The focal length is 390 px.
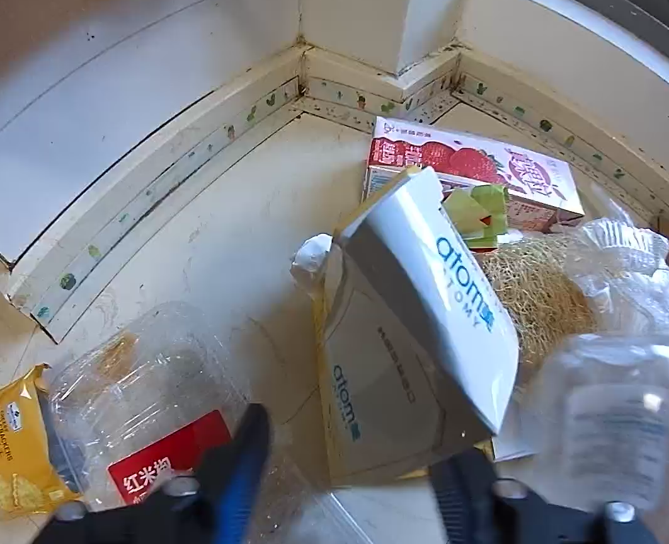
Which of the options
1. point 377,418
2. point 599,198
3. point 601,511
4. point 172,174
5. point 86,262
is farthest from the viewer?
point 599,198

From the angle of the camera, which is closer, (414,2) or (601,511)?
(601,511)

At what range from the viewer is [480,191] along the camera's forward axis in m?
0.17

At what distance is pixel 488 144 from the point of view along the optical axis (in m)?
0.23

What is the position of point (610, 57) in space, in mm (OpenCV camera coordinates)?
(216, -181, 218)

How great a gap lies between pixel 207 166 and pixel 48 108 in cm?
12.4

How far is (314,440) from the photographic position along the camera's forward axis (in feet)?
0.55

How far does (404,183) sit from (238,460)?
77 millimetres

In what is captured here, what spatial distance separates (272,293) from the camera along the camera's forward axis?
20.8 cm

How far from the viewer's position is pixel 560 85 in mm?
267

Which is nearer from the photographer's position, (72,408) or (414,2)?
(72,408)

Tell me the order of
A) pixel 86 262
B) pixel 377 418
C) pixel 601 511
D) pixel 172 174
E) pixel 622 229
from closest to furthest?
pixel 601 511
pixel 377 418
pixel 622 229
pixel 86 262
pixel 172 174

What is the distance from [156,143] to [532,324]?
231 millimetres

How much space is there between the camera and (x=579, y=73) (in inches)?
9.72

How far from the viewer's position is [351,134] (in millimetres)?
280

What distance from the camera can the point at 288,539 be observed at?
14.3cm

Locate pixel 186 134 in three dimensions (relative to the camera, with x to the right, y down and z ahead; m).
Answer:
(-0.094, -0.091, 0.229)

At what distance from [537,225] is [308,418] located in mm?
176

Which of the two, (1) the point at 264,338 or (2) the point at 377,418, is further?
(1) the point at 264,338

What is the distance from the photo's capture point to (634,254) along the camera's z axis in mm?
146

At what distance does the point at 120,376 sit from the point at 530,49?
379mm

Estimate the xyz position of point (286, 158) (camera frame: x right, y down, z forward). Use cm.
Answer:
(-3.3, -8.0, 26.3)
